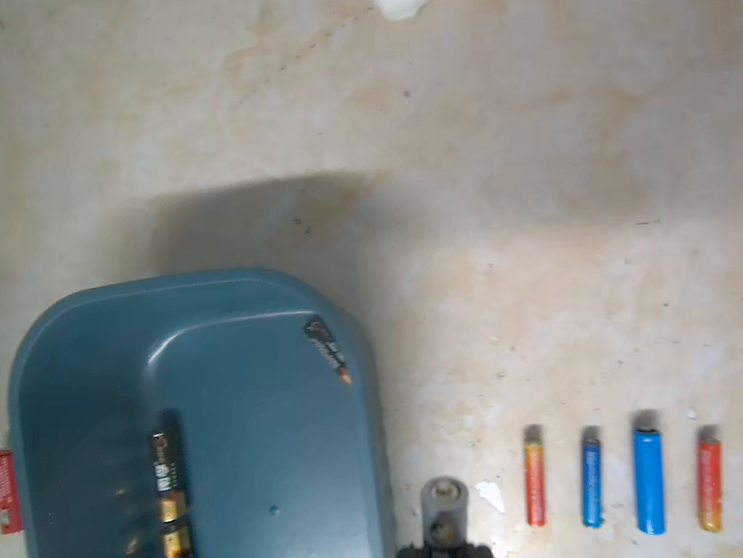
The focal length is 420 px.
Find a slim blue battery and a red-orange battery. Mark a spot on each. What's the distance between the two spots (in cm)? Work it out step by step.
Slim blue battery: at (592, 481), depth ≈ 21.6 cm
Red-orange battery: at (709, 478), depth ≈ 21.2 cm
Difference across the image ≈ 5.8 cm
Depth difference = 21.6 − 21.2 = 0.4 cm
Distance = √(difference across the image² + depth difference²) = √(5.8² + 0.4²) = 5.8 cm
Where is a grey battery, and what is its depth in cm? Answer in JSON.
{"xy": [442, 497], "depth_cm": 8.7}
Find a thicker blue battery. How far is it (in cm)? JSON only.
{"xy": [649, 478], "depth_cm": 21.1}
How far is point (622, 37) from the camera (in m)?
0.215
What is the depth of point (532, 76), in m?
0.220
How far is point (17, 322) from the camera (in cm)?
25.5
